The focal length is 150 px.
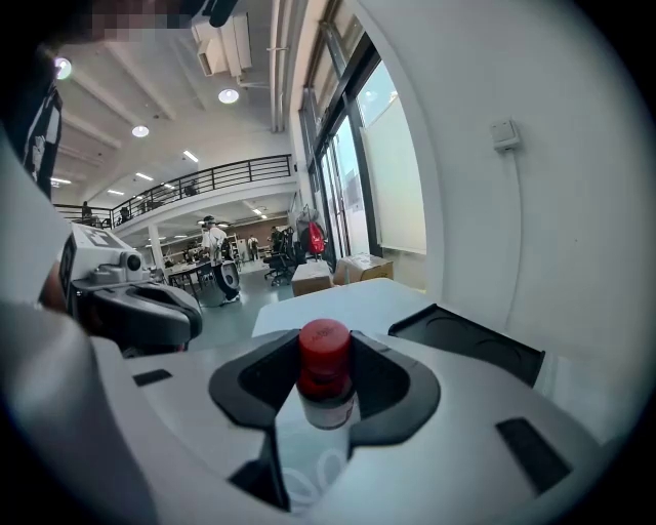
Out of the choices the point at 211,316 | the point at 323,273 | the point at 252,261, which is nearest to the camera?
the point at 323,273

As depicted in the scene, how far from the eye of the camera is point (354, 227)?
6.863ft

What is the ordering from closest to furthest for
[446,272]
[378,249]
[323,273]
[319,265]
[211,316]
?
[446,272] → [323,273] → [319,265] → [378,249] → [211,316]

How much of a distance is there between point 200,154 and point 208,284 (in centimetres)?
439.2

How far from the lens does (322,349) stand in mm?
79

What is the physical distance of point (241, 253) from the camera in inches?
200.73

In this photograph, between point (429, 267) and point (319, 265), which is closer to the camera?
point (429, 267)

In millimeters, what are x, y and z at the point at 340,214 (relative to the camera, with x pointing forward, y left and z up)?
(2424, -202, 686)

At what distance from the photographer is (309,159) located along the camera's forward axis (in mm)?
3487

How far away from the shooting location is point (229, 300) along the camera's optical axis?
2.732 m

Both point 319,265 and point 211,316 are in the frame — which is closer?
point 319,265

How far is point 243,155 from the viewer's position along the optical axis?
4.116m

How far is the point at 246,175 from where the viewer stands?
4277 millimetres

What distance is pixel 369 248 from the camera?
5.662 feet

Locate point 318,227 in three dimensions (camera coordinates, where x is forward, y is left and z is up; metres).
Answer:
(3.052, 0.200, 0.609)

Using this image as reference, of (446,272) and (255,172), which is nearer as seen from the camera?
(446,272)

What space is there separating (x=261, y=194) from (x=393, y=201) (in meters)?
4.340

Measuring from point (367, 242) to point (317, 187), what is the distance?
242.2 cm

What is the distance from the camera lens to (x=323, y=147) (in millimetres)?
2516

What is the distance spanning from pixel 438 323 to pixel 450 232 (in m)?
0.433

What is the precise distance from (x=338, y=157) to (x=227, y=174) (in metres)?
4.166

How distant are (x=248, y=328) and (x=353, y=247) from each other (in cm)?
187.6

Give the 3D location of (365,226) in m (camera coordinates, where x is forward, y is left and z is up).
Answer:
(1.805, -0.446, 0.377)
